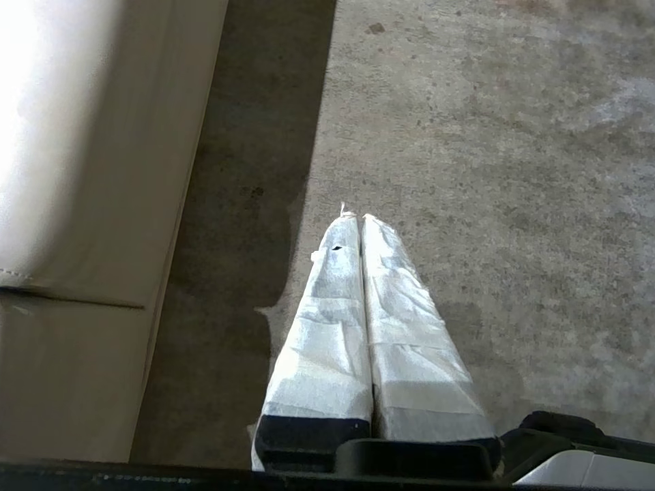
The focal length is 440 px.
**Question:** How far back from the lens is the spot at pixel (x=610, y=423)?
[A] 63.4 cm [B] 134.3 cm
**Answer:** [A]

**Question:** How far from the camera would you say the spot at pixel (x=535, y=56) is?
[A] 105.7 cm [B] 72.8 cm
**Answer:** [B]

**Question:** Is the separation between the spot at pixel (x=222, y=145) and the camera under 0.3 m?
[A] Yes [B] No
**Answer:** [B]

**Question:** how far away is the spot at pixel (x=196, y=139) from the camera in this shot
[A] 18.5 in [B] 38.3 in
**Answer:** [A]

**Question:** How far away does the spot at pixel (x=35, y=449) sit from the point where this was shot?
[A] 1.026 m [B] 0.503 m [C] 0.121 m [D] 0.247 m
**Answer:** [D]

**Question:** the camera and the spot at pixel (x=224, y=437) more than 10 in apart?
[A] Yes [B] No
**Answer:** [A]

